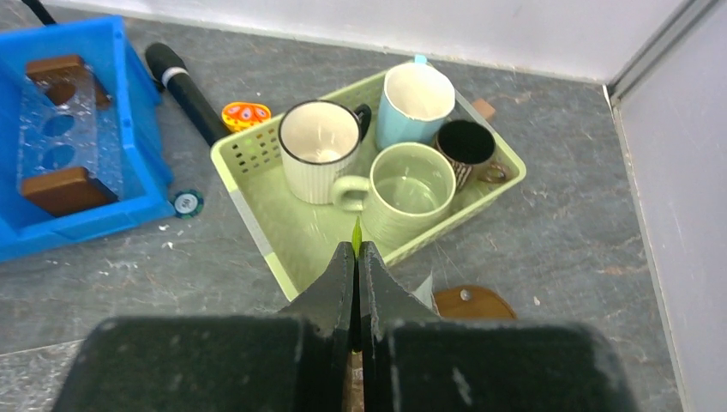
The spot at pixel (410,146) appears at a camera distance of 40.9 centimetres.
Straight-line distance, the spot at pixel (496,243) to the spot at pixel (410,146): 16.8 centimetres.
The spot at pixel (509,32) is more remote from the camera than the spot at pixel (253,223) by 21.0 centimetres.
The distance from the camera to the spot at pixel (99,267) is 41.6 centimetres.
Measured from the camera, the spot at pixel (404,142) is 42.9 centimetres away.
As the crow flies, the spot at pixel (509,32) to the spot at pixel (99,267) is 64.4 centimetres.
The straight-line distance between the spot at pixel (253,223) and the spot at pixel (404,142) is 19.2 centimetres.
